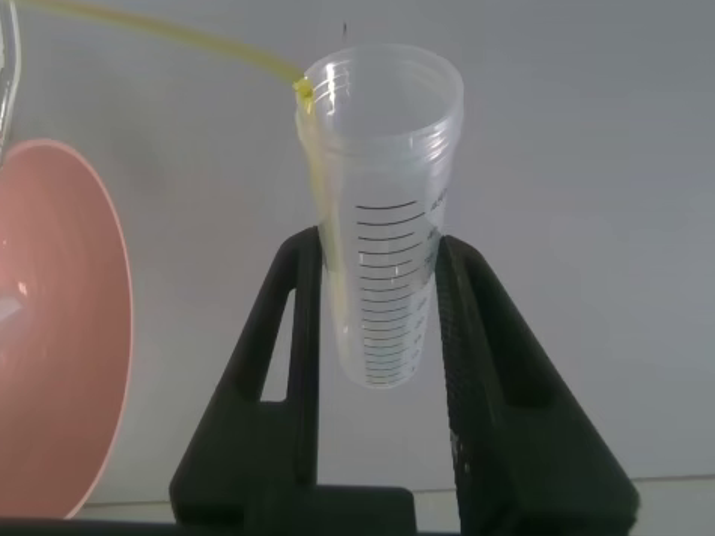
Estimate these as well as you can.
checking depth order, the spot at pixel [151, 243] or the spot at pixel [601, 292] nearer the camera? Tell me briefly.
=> Pretty sure it's the spot at pixel [151, 243].
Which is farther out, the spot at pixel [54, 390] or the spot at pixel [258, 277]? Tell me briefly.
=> The spot at pixel [258, 277], by depth.
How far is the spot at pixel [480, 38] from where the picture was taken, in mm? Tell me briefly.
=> About 288 mm from the camera.
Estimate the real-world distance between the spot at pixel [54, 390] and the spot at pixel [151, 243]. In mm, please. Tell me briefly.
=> The distance is about 102 mm.
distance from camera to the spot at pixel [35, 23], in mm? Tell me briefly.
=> 255 mm.
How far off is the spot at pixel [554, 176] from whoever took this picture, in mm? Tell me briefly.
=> Its depth is about 321 mm.
